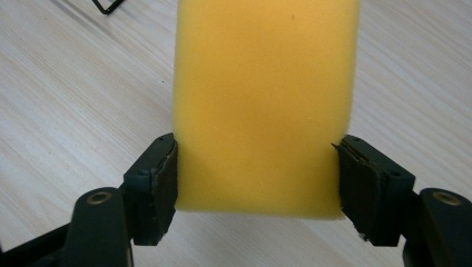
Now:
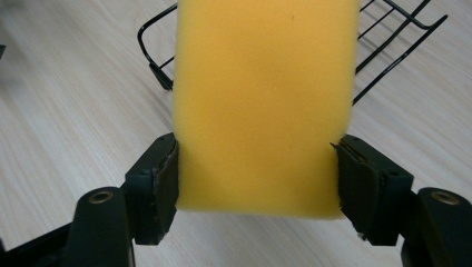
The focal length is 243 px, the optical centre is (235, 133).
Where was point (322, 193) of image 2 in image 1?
moved
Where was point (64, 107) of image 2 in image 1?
out of view
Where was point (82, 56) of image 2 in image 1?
out of view
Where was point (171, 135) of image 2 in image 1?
on the gripper
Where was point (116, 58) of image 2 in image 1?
out of view
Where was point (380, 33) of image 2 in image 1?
out of view
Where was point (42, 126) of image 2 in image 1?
out of view
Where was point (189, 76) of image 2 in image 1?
moved
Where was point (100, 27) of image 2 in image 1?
out of view
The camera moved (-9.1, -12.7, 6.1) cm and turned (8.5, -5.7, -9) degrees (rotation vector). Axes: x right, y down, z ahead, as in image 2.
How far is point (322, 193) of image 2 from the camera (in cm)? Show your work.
In image 1: it moved, so can't triangulate
Estimated depth ≈ 9.3 cm
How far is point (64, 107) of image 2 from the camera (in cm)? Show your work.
In image 1: out of view, so can't triangulate
Estimated depth ≈ 22.5 cm
